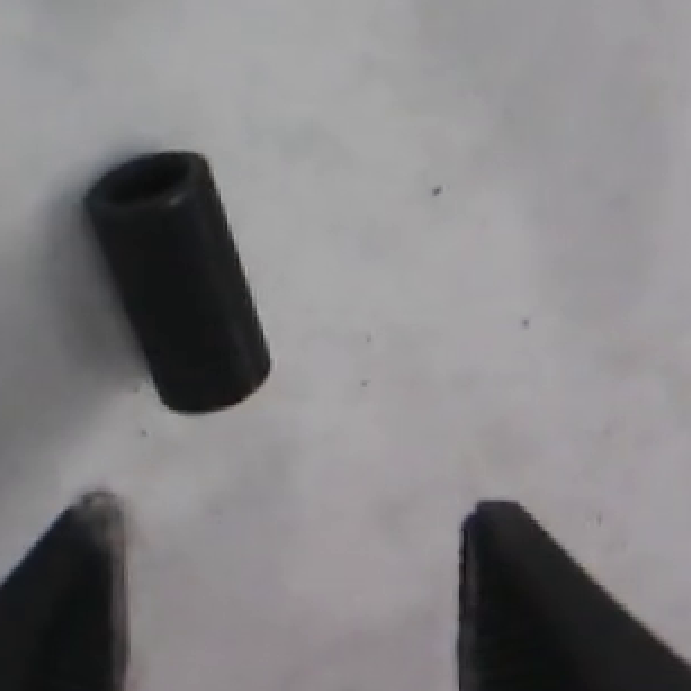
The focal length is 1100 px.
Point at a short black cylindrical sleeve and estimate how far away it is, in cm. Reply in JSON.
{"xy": [181, 280], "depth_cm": 14.6}
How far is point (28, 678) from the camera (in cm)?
8.0
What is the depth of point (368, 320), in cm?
19.1
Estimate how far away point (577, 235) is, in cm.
20.8
